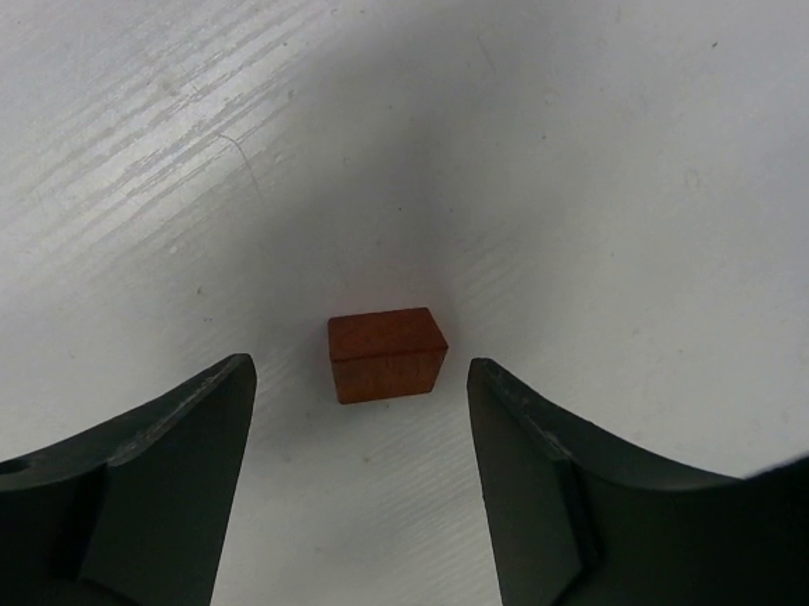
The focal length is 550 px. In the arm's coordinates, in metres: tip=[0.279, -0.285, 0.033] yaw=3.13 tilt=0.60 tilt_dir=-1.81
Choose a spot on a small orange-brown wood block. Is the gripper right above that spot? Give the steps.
Small orange-brown wood block: pixel (389, 353)
Spot straight below the gripper: (361, 368)
Gap right in the image ≈ 0.007 m
Gap up in the image ≈ 0.006 m
Image right, in the arm's axes = (cos(yaw), sin(yaw)) = (cos(3.13), sin(3.13)) = (-1.000, 0.012)
Image up, in the arm's axes = (-sin(yaw), cos(yaw)) = (-0.012, -1.000)
Move = gap right × image right + gap up × image up = 0.007 × (-1.000, 0.012) + 0.006 × (-0.012, -1.000) = (-0.007, -0.006) m
Target = tip + move = (0.279, -0.285) + (-0.007, -0.006) = (0.272, -0.291) m
Length of the move = √((-0.007)² + (-0.006)²) = 0.009 m
Lined up (within 0.02 m)? 0.009 < 0.02, so yes
